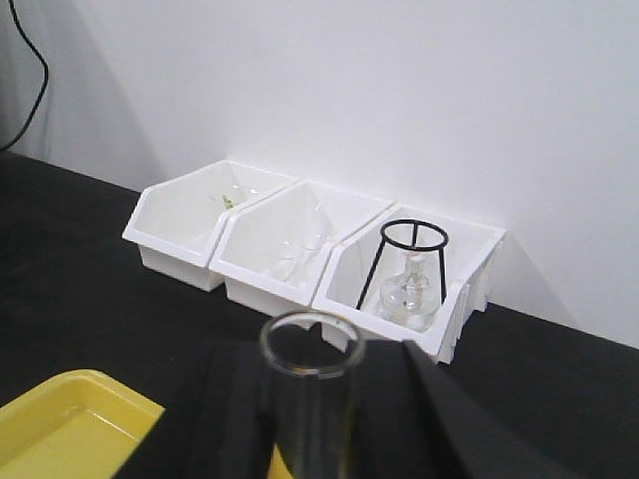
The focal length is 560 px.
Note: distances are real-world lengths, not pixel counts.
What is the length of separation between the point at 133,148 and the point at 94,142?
0.110 m

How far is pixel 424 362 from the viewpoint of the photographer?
106mm

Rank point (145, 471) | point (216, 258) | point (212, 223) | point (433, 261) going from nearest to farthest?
1. point (145, 471)
2. point (433, 261)
3. point (216, 258)
4. point (212, 223)

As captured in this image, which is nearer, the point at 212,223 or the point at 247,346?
the point at 247,346

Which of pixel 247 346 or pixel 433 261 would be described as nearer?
pixel 247 346

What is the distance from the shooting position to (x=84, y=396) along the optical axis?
573mm

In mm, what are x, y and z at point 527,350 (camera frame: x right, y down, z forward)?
(259, 138, 714)

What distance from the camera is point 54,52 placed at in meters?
1.098

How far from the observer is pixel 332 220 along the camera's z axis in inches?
35.05

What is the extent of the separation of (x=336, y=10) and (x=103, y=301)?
1.669ft

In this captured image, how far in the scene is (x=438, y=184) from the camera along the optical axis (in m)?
0.792

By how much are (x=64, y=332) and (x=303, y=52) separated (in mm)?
503

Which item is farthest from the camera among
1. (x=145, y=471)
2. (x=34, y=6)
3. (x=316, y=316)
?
(x=34, y=6)

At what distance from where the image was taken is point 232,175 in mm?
963

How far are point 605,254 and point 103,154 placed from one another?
0.916 metres

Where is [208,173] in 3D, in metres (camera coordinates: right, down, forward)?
(-0.182, -0.109, 0.922)

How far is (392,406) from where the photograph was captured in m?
0.098

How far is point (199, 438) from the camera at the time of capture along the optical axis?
8.7 cm

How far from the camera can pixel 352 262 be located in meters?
0.706

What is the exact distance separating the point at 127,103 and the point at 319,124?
1.362 feet

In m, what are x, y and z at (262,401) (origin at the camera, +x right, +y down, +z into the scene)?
(-0.010, 0.028, 0.097)

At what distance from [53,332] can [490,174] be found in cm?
59.0

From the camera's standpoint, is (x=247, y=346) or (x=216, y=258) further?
(x=216, y=258)
